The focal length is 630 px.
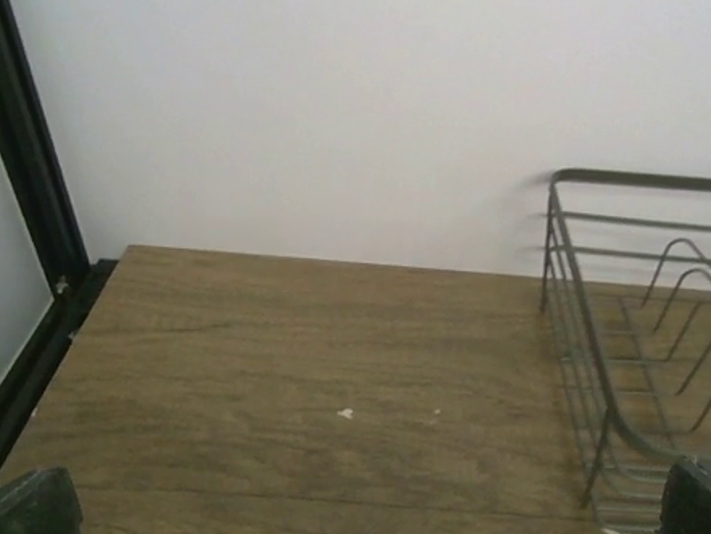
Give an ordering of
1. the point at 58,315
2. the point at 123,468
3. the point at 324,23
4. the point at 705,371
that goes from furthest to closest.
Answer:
the point at 58,315 → the point at 705,371 → the point at 324,23 → the point at 123,468

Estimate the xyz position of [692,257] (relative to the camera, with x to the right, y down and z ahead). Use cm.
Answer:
(28.5, -0.8, 52.7)

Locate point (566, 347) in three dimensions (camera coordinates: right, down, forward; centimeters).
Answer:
(16.5, 6.3, 49.1)

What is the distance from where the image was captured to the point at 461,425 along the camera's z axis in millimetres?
432

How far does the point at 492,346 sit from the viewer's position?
0.490m

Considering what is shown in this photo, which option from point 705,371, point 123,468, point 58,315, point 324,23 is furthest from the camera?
point 58,315

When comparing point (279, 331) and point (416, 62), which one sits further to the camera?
point (279, 331)

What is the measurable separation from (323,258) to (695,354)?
0.315 meters

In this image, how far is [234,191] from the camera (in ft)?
1.722

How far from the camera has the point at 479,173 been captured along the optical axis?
0.493 metres

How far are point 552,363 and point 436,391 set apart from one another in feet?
0.314

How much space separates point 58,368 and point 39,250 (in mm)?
135

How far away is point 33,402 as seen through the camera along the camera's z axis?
1.507 ft

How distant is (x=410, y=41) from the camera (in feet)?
1.407

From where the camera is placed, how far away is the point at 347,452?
0.413 m

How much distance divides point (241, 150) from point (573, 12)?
10.23 inches

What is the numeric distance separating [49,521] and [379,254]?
474mm

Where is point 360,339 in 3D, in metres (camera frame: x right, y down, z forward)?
(0.004, 0.056, 0.490)

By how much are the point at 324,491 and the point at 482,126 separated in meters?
0.278

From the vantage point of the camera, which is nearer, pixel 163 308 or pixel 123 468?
pixel 123 468

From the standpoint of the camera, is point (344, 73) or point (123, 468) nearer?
point (123, 468)

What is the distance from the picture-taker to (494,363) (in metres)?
0.477

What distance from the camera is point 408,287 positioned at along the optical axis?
53.9 centimetres
